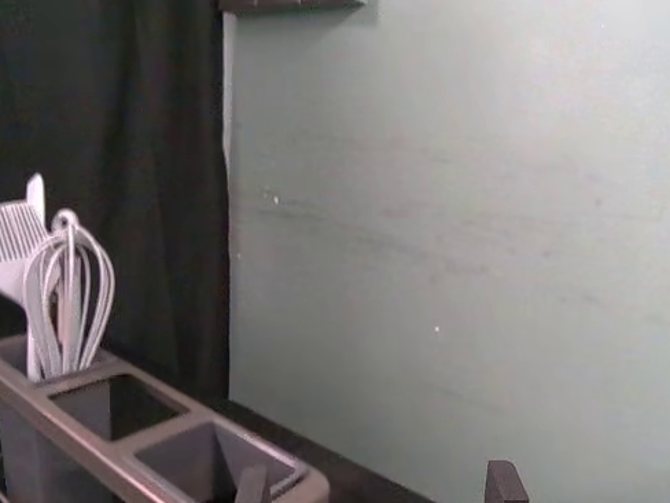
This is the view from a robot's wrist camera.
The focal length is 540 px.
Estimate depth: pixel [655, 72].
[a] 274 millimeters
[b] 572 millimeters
b

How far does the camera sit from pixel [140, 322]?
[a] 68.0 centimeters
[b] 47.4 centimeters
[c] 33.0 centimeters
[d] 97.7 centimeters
d

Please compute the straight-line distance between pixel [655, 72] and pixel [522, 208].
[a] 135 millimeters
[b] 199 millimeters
b

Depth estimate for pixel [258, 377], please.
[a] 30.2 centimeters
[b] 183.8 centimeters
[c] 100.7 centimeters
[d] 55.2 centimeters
c

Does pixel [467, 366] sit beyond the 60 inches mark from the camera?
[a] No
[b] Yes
a

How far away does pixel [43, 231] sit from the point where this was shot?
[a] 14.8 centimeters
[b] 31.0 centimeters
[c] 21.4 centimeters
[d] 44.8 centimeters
b

